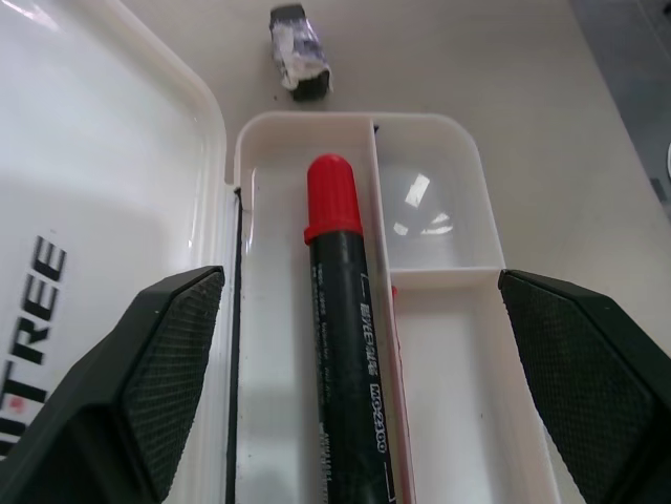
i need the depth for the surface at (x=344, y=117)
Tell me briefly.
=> Depth: 162 mm.
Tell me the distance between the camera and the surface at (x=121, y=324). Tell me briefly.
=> Roughly 68 mm.
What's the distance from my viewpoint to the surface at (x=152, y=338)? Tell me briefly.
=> 65 mm or so.
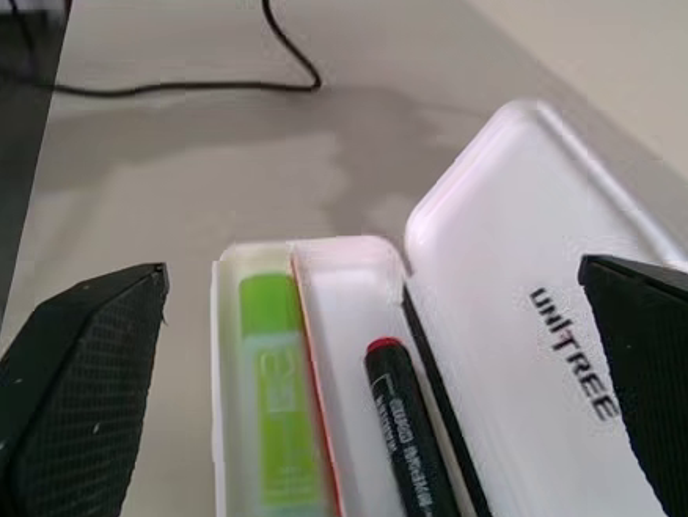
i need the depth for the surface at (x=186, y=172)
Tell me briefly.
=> Depth: 353 mm.
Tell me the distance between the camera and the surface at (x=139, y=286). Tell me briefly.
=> Roughly 88 mm.
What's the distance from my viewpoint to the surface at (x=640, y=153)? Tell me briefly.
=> 404 mm or so.
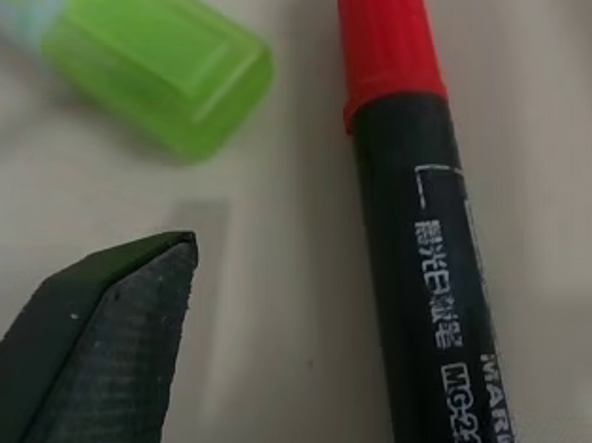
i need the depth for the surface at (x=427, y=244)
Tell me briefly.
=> Depth: 112 mm.
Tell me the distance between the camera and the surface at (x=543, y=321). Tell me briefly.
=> Roughly 118 mm.
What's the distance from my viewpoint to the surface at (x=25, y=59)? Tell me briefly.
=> 137 mm or so.
